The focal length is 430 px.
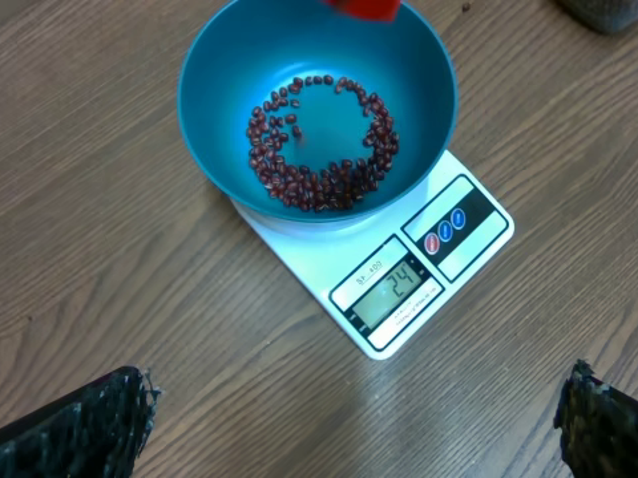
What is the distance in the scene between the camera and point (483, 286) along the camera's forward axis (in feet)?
1.056

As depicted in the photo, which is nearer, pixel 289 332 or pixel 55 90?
pixel 289 332

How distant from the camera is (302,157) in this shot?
1.030 feet

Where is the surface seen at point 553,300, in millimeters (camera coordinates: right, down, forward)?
(180, 48, 316)

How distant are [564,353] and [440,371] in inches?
3.73

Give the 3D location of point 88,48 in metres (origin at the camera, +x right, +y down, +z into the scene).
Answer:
(-0.201, -0.167, 0.397)

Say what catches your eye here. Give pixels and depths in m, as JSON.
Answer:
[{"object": "white scale", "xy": [457, 226], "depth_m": 0.317}, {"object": "blue bowl", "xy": [218, 93], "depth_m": 0.295}]

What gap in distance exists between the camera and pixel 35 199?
0.360 metres

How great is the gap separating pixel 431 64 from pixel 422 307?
0.542ft

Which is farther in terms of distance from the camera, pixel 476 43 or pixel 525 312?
pixel 476 43

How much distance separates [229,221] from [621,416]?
305mm

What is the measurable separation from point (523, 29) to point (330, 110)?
21.4cm

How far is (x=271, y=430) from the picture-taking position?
0.303 m

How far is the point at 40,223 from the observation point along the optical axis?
0.354 m

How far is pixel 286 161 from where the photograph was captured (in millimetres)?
313

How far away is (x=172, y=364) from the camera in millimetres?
319

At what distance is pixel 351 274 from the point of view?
308 millimetres
